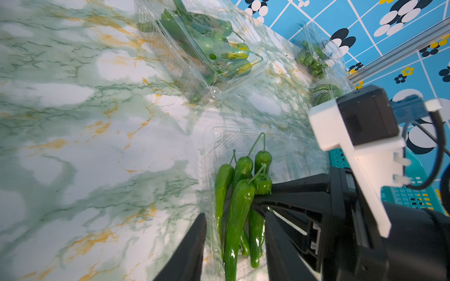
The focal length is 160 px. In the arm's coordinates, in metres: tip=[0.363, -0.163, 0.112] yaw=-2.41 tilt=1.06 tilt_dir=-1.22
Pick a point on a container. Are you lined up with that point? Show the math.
Container: at (200, 38)
Spot straight below the gripper: (180, 219)
Error right in the picture ≈ -0.024 m (as if seen from straight overhead; perspective puts the point's pixel right of the landing spot)
Error up in the picture ≈ 0.189 m
Picture right, in the arm's axes = (cos(yaw), sin(yaw)) = (cos(-2.41), sin(-2.41)) = (-0.744, -0.668)
Picture up, in the arm's axes = (-sin(yaw), cos(yaw)) = (0.668, -0.744)
Move = error right × picture right + error up × picture up = -0.024 × (-0.744, -0.668) + 0.189 × (0.668, -0.744) = (0.144, -0.125) m
Target = tip + move = (0.363, -0.163) + (0.144, -0.125) = (0.507, -0.288) m
Length of the move = √(0.144² + (-0.125)²) = 0.191 m
Lined up (within 0.02 m)? 0.191 ≥ 0.02, so no
